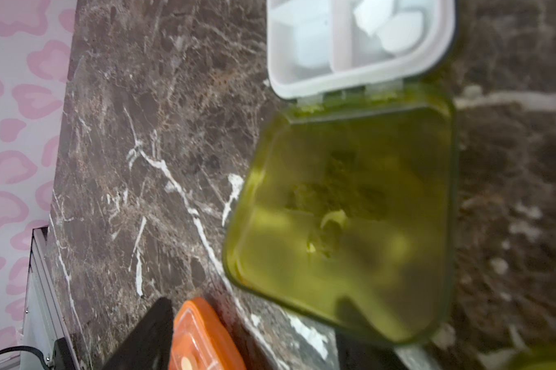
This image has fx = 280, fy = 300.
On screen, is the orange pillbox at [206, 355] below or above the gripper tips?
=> In the frame, the orange pillbox at [206, 355] is below the gripper tips.
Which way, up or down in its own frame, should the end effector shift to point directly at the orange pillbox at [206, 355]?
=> Move down.
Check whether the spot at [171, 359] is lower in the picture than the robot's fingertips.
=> Yes.
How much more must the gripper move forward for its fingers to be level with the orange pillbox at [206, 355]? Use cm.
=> About 2.7 cm along the axis.
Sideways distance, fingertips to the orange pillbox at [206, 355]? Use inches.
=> Probably 1.0 in left.
